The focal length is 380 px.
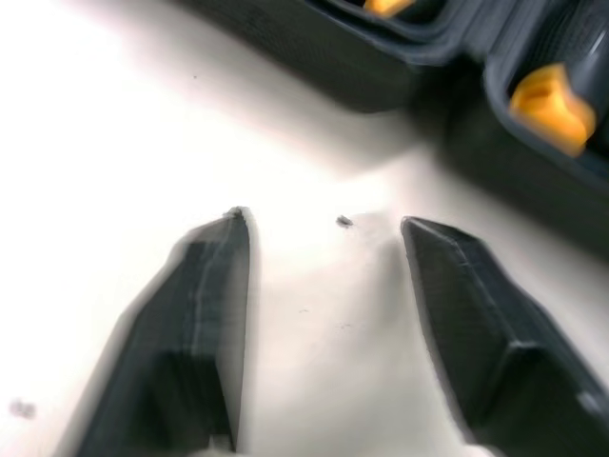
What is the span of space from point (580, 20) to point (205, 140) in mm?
118

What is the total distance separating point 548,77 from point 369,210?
0.200 ft

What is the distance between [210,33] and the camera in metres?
0.13

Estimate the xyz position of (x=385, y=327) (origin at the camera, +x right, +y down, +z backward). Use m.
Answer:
(0.021, 0.026, -0.097)

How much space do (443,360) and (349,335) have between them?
0.02m

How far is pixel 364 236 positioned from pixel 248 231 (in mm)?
33

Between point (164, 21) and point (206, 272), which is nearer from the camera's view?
point (206, 272)

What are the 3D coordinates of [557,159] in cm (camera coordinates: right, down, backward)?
(6.1, -1.7, -8.9)

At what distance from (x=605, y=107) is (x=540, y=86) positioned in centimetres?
1.9

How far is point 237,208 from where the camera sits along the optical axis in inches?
4.12

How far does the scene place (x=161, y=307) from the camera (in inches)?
2.42

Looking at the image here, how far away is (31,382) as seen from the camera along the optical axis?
84mm

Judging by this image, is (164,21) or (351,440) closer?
(351,440)

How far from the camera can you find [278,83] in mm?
121

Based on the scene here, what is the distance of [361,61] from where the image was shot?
0.11 meters

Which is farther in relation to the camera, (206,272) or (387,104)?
(387,104)

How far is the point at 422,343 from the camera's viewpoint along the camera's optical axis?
95 mm

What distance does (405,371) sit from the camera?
9.3 centimetres

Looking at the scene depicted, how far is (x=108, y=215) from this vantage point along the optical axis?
10.1 cm

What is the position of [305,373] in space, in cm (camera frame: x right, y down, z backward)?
(0.0, 3.5, -9.0)
